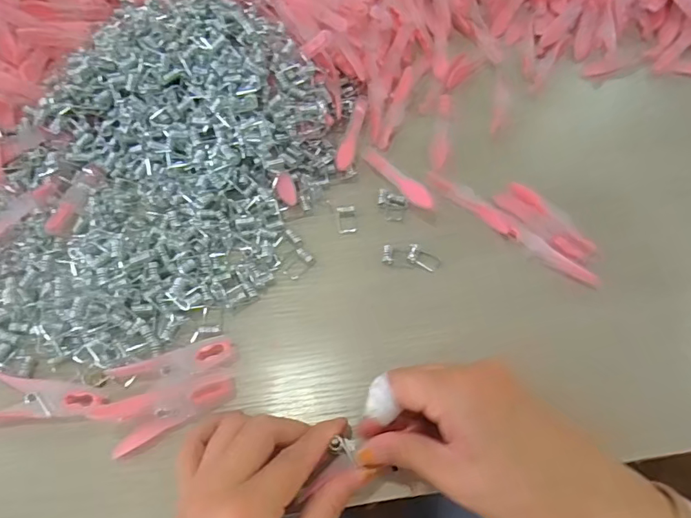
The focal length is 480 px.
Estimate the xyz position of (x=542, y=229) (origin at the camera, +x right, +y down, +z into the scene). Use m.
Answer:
(0.143, -0.021, 0.352)

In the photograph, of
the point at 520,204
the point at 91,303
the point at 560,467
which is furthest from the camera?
the point at 520,204

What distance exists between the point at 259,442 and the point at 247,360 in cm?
7.9

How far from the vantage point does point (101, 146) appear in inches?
15.53

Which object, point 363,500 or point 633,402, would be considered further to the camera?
point 633,402

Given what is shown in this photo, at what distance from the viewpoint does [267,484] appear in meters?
0.23

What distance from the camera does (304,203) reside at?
374mm

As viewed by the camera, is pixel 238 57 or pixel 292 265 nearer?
pixel 292 265

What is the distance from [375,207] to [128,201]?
195 mm

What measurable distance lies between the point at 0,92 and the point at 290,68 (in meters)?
0.25

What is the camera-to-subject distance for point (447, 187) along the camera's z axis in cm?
37.1

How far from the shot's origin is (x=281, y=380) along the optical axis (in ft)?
1.09

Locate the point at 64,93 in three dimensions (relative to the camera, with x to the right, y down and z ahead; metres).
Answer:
(-0.230, -0.136, 0.396)

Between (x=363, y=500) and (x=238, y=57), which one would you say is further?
(x=238, y=57)

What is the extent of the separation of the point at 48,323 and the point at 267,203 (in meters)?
0.17

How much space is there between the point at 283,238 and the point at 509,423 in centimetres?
20.1

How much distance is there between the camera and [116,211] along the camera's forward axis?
37.4cm

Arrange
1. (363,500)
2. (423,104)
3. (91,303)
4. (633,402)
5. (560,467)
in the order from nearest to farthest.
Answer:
1. (560,467)
2. (363,500)
3. (91,303)
4. (423,104)
5. (633,402)

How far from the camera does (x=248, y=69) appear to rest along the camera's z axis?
38.4cm

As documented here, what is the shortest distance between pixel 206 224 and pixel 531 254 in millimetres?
239

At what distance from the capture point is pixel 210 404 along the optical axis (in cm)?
29.9

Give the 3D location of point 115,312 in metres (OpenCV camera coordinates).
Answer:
(-0.154, 0.036, 0.325)

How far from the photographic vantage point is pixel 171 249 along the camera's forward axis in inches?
13.66
